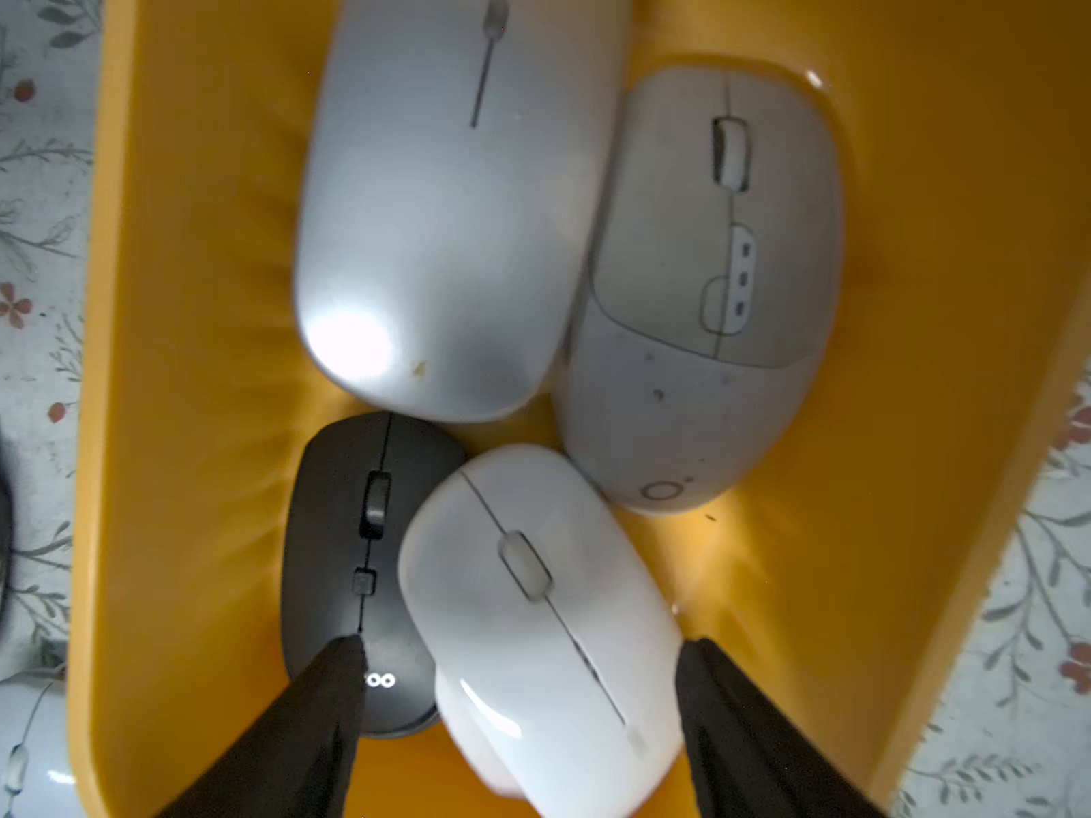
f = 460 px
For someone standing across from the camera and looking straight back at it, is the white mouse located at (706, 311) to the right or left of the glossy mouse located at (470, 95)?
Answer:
Left
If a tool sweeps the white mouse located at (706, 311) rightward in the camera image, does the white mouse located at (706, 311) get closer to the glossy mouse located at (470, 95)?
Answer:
No
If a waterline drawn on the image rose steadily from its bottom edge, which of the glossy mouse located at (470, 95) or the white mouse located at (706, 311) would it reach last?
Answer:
The glossy mouse
